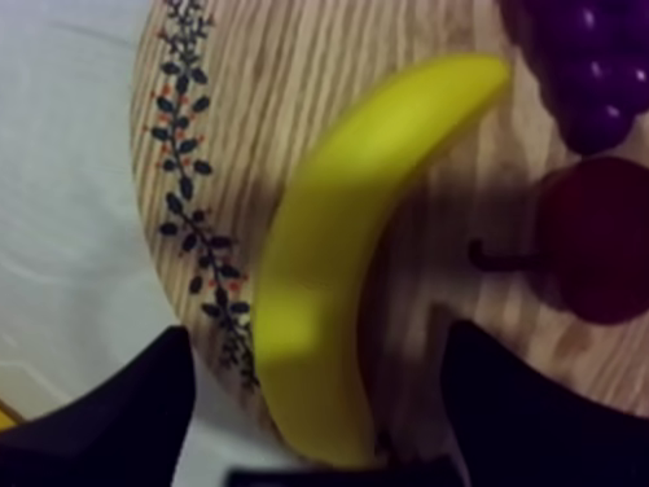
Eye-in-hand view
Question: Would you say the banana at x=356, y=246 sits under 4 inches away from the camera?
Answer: No

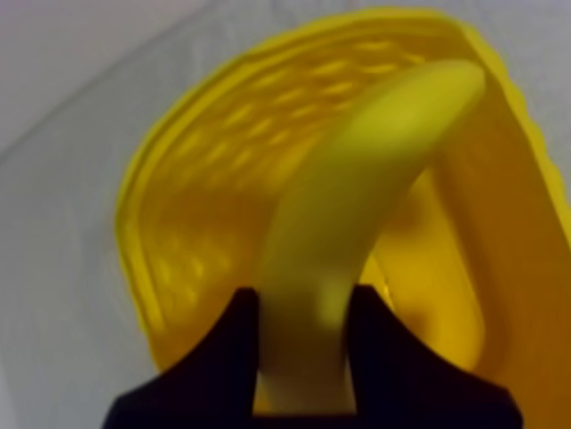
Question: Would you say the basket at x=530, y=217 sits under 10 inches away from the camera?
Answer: Yes

